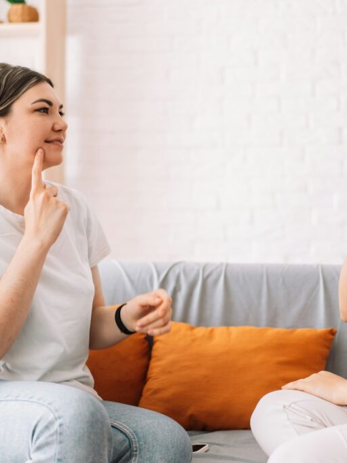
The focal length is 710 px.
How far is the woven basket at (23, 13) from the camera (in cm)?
333.0
